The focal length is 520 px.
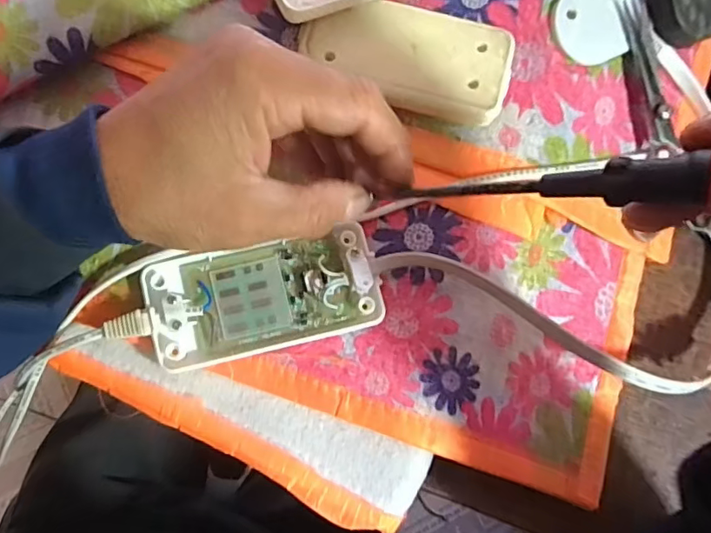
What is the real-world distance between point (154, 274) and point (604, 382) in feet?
0.863

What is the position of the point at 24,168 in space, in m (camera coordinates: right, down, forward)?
(-0.125, -0.038, 0.182)

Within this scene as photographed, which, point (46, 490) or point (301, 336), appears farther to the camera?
point (46, 490)

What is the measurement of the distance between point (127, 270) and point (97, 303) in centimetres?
2.5

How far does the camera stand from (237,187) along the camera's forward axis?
0.640 ft

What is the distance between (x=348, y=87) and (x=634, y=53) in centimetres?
22.1

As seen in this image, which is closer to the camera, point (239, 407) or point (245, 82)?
point (245, 82)

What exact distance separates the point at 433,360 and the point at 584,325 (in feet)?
0.327

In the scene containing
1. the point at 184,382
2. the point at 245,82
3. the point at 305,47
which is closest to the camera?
the point at 245,82

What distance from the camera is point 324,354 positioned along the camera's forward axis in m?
0.286

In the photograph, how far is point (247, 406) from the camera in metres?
0.276

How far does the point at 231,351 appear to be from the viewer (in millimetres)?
271

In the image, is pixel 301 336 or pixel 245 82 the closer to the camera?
pixel 245 82

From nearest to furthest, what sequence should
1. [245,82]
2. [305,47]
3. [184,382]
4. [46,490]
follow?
[245,82] < [184,382] < [305,47] < [46,490]

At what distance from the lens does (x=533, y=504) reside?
309 millimetres

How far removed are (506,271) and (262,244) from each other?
0.139m

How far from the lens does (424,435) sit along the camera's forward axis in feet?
0.919

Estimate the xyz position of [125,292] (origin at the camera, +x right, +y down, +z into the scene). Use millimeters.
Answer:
(-127, 14, 271)

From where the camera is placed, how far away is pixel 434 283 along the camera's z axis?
30.7 centimetres

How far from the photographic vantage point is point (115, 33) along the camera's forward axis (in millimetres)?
278

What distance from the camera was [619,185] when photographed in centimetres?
18.8

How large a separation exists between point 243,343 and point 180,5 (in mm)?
192

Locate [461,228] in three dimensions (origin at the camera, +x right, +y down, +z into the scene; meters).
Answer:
(0.057, -0.021, 0.315)
